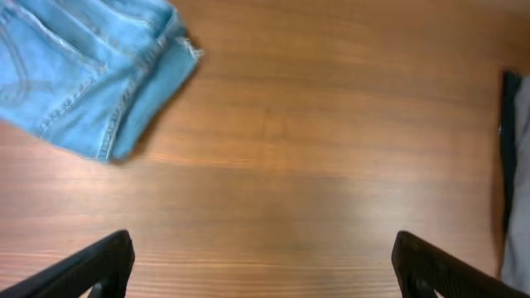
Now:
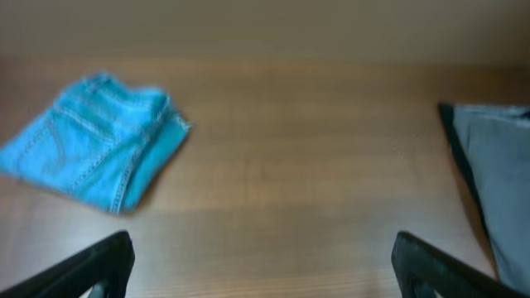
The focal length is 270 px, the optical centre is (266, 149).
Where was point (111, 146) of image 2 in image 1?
[94, 74]
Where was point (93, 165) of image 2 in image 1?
[71, 100]
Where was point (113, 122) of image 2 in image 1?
[96, 35]
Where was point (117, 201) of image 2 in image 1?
[104, 152]
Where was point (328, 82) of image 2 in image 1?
[382, 18]
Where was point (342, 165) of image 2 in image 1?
[376, 133]
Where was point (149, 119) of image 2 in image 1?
[148, 41]
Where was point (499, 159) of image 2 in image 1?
out of view
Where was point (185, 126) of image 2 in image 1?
[195, 54]
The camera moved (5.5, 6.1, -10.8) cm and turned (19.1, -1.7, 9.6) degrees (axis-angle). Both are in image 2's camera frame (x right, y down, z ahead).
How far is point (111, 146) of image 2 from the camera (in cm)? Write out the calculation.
Same point in image 1: (94, 74)
Lens distortion: small
Without the rotation = (94, 74) rotated by (-19.1, 1.7, -9.6) degrees = (106, 194)
Parallax in y = 194 − 146 = 48 px
Pixels from centre = 194 − 149 = 45 px
Depth = (focal length × move down − pixels from centre × move ahead) / parallax = (270 × 6.1 − 45 × (-10.8)) / 48 = (1647 − (-486)) / 48 = 2133 / 48 = 44.4 cm
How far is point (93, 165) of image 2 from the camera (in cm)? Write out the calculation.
Same point in image 1: (71, 100)
Lens distortion: small
Without the rotation = (71, 100) rotated by (-19.1, 1.7, -9.6) degrees = (82, 223)
Parallax in y = 223 − 165 = 58 px
Pixels from centre = 223 − 149 = 74 px
Depth = (focal length × move down − pixels from centre × move ahead) / parallax = (270 × 6.1 − 74 × (-10.8)) / 58 = (1647 − (-799.2)) / 58 = 2446.2 / 58 = 42.2 cm
